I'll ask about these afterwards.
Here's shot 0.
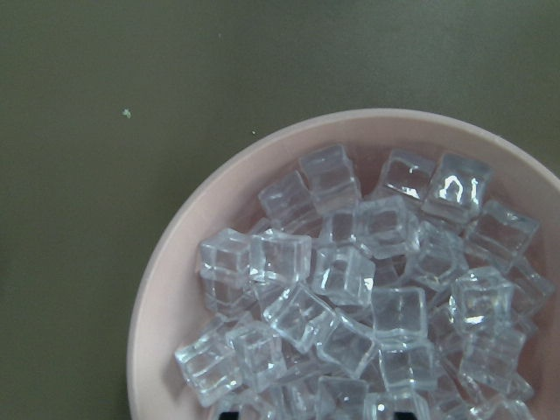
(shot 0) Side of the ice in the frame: right.
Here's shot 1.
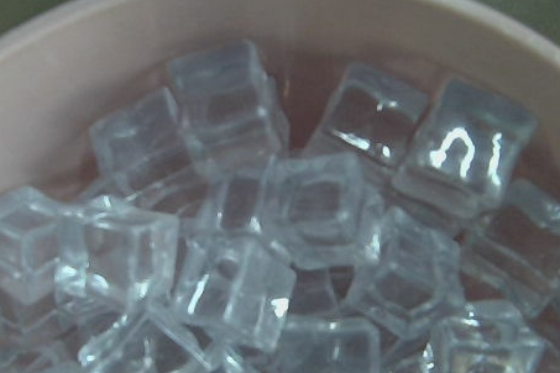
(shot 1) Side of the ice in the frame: right.
